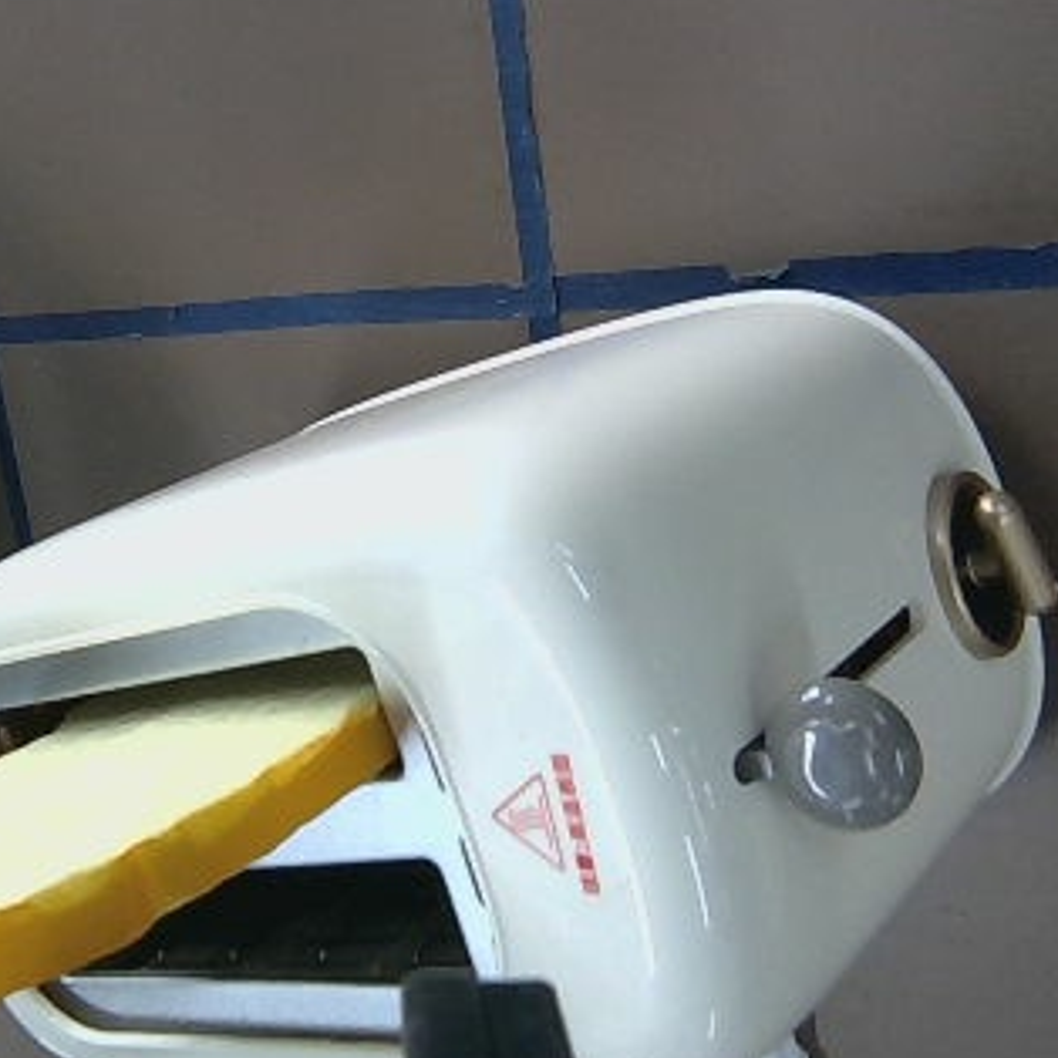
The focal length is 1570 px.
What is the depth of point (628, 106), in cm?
39.4
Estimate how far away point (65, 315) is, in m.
0.544
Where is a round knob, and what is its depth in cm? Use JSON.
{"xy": [847, 763], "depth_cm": 24.3}
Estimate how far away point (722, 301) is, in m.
0.374
